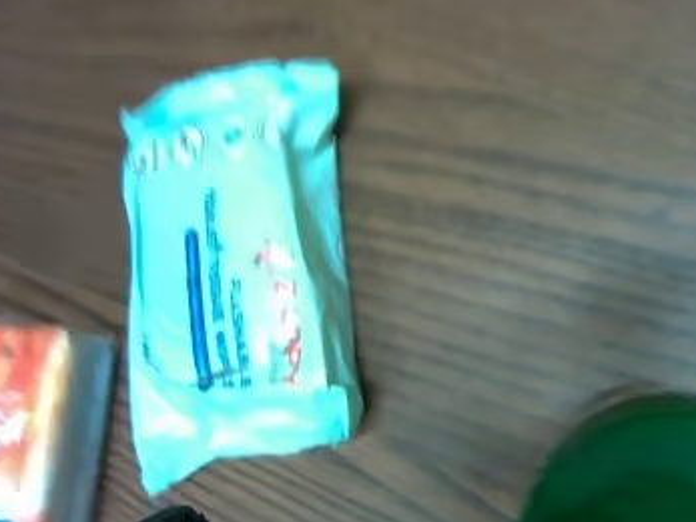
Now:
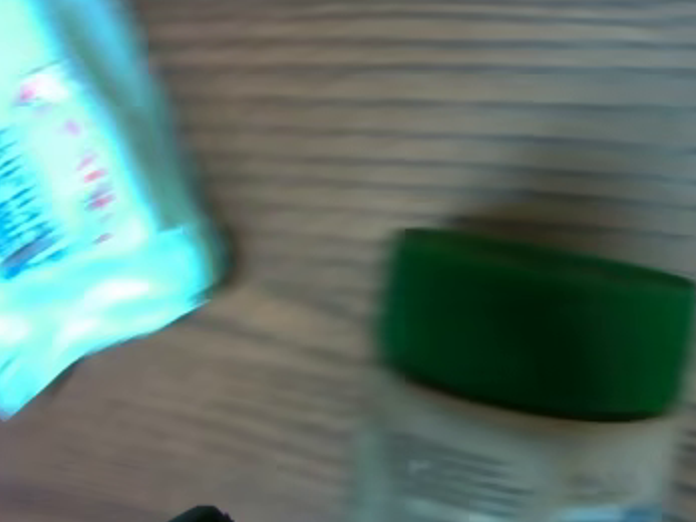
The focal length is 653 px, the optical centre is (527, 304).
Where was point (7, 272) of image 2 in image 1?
[203, 384]
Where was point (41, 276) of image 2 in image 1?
[226, 394]
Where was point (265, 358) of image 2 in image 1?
[368, 498]
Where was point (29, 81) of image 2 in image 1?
[267, 248]
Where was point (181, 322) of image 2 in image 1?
[313, 451]
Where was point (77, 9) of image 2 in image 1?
[311, 199]
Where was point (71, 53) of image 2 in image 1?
[302, 235]
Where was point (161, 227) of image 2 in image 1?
[332, 381]
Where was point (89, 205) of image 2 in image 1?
[283, 351]
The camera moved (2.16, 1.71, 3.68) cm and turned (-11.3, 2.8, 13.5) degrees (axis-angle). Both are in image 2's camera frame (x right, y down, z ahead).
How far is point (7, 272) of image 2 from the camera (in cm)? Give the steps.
Same point in image 1: (203, 384)
Lens distortion: too large to triangulate
Depth by eye ≈ 15.5 cm
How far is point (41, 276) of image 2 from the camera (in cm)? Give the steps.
Same point in image 1: (226, 394)
Lens distortion: too large to triangulate
Depth by eye ≈ 15.5 cm
